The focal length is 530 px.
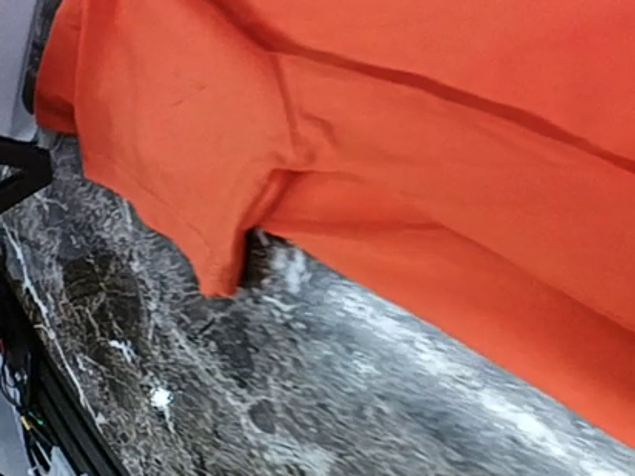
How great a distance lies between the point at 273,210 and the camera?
188mm

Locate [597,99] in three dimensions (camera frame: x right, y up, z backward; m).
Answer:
(0.072, 0.036, -0.121)

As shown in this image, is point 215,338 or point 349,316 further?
point 215,338

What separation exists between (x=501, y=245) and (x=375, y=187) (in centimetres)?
4.4

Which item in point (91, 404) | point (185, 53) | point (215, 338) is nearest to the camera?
point (185, 53)

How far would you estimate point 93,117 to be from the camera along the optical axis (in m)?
0.26

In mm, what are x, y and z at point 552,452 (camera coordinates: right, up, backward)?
(68, -62, -134)

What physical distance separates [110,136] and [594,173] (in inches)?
8.86

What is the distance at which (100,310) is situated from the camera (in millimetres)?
306

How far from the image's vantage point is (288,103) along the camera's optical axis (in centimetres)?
17.7

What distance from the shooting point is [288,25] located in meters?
0.19

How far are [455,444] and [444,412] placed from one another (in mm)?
11

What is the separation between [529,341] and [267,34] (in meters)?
0.15

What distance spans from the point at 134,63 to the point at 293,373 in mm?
161

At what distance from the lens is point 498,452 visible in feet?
0.48

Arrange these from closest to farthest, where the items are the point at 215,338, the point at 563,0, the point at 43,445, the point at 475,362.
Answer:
the point at 563,0, the point at 475,362, the point at 215,338, the point at 43,445

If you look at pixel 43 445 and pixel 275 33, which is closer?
pixel 275 33

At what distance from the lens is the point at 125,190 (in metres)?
0.26

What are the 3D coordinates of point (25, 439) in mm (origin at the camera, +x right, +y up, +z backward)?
(-282, -192, -429)

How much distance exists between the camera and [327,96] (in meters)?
0.17

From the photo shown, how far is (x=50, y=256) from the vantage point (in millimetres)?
360

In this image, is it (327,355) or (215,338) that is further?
(215,338)

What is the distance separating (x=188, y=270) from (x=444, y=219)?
13.4 cm
